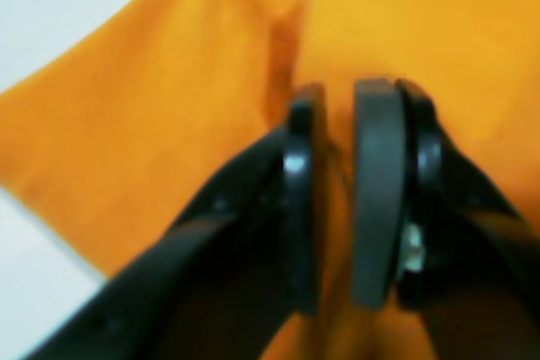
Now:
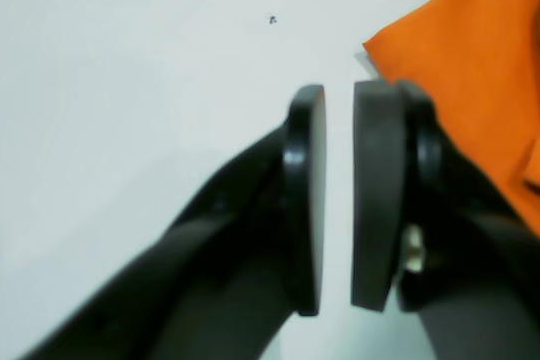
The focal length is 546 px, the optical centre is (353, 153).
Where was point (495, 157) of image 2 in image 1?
hidden
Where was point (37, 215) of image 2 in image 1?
out of view
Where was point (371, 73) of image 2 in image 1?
out of view
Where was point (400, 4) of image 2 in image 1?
[62, 42]
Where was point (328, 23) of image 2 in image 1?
out of view
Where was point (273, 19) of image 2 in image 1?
out of view
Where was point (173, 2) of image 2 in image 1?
out of view
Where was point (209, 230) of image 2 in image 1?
on the gripper
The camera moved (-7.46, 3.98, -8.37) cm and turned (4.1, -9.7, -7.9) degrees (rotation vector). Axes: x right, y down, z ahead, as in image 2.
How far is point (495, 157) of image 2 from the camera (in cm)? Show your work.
Match in image 1: hidden, so can't triangulate
Estimated depth ≈ 23.2 cm
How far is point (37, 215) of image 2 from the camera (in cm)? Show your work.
Match in image 1: out of view, so can't triangulate
Estimated depth ≈ 16.4 cm
